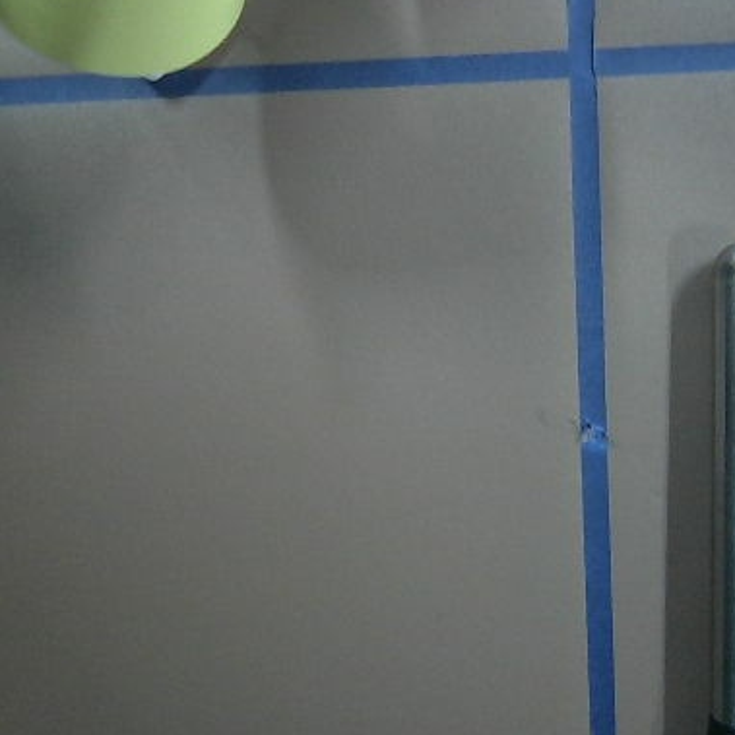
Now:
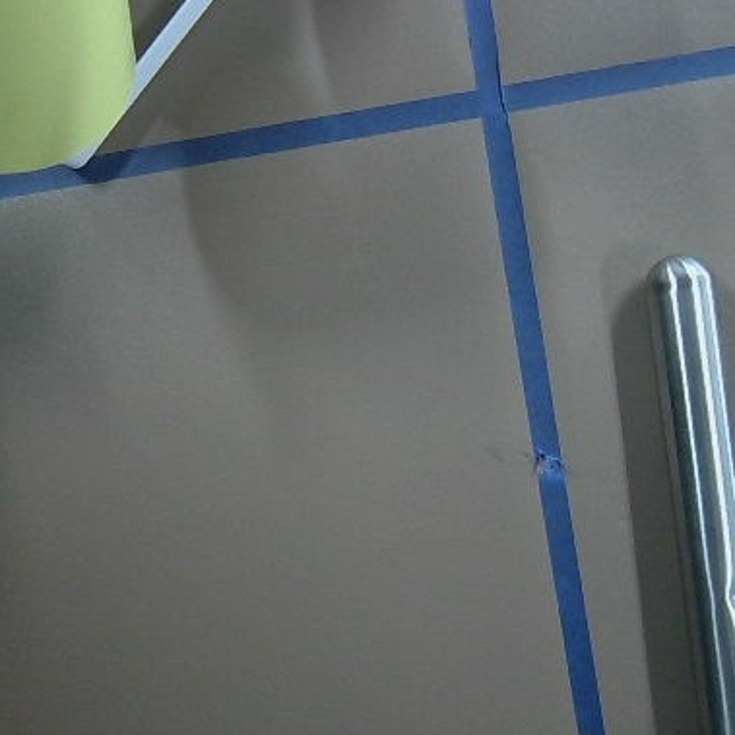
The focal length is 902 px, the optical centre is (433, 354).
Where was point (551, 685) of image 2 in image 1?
[569, 649]
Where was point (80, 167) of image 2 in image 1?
[156, 80]
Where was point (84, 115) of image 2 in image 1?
[198, 23]
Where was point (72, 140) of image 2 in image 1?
[180, 48]
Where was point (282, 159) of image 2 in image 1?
[363, 97]
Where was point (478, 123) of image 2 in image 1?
[565, 83]
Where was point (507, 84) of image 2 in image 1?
[599, 48]
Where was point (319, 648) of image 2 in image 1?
[344, 590]
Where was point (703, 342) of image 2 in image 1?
out of view
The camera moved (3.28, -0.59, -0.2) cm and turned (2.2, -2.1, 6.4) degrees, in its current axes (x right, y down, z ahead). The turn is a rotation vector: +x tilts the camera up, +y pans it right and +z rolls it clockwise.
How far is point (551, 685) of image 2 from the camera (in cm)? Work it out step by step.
In image 1: (569, 649)
Lens distortion: small
Corrected for the turn = (569, 649) rotated by (-2.2, 2.1, -6.4) degrees = (640, 671)
Shift in x = 640 − 551 = 89 px
Pixels from centre = 640 − 433 = 207 px
Depth = (focal length × move right − pixels from centre × move ahead) / shift = (902 × 3.28 − 207 × (-0.2)) / 89 = (2958.56 − (-41.4)) / 89 = 2999.96 / 89 = 33.7 cm
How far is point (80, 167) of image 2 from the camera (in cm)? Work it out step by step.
In image 1: (156, 80)
Lens distortion: small
Corrected for the turn = (156, 80) rotated by (-2.2, 2.1, -6.4) degrees = (168, 150)
Shift in x = 168 − 80 = 88 px
Pixels from centre = 168 − 433 = -265 px
Depth = (focal length × move right − pixels from centre × move ahead) / shift = (902 × 3.28 − (-265) × (-0.2)) / 88 = (2958.56 − 53) / 88 = 2905.56 / 88 = 33.0 cm
